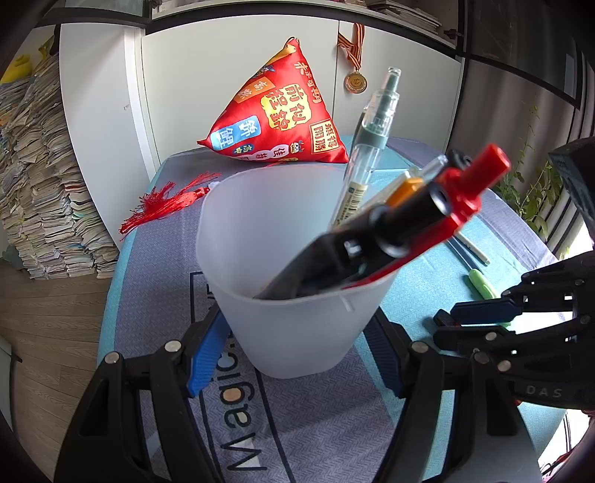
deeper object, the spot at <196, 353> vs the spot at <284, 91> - the spot at <284, 91>
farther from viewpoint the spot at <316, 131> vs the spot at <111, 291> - the spot at <316, 131>
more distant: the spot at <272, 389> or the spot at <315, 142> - the spot at <315, 142>
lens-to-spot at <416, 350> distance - 0.070m
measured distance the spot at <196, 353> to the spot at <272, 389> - 0.063m
